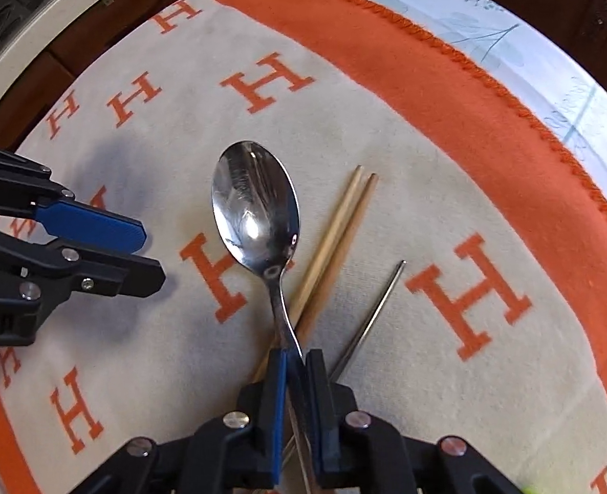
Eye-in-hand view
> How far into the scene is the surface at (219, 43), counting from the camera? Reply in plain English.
Approximately 203 millimeters.
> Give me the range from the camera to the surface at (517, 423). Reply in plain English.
Around 104 millimeters.
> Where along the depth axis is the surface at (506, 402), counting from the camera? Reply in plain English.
The depth is 109 millimeters.
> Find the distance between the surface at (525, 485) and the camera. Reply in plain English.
Its depth is about 92 millimeters.
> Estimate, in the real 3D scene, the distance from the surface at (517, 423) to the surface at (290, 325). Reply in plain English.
About 121 millimeters apart.
